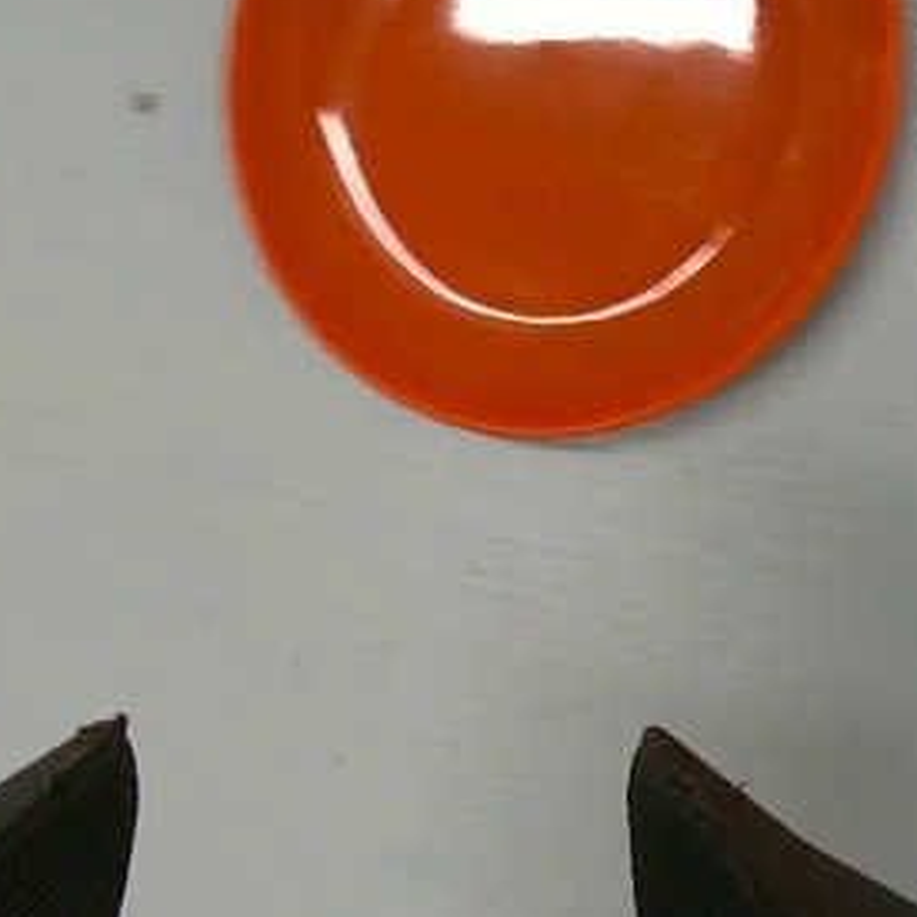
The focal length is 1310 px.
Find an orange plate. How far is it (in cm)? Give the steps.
Location: (571, 38)
Edges: (231, 111), (895, 111)
Apparent span = 895 − 231 = 664 px
Actual span ≈ 14.8 cm
Distance from the camera = focal length × actual span ÷ apparent span = 1310 × 14.8 ÷ 664 = 29.2 cm
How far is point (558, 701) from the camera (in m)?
0.335
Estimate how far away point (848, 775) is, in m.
0.314
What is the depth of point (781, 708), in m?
0.316
